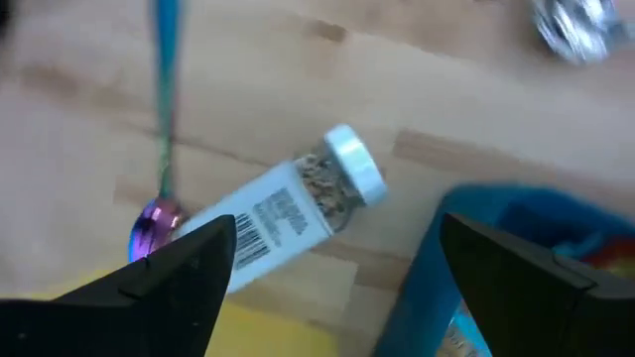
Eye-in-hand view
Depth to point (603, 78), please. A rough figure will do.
That's 183 mm.
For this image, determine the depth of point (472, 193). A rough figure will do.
174 mm from the camera.
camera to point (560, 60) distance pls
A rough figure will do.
I'd say 182 mm.
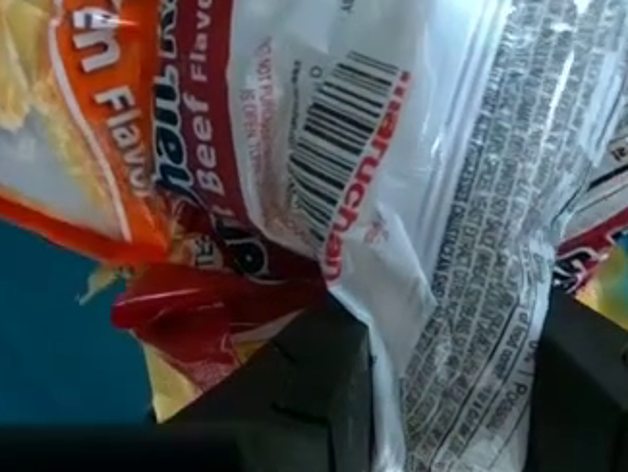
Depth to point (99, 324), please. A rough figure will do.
That's 180 mm.
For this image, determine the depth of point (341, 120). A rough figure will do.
80 mm from the camera.
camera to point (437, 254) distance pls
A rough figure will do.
I'd say 79 mm.
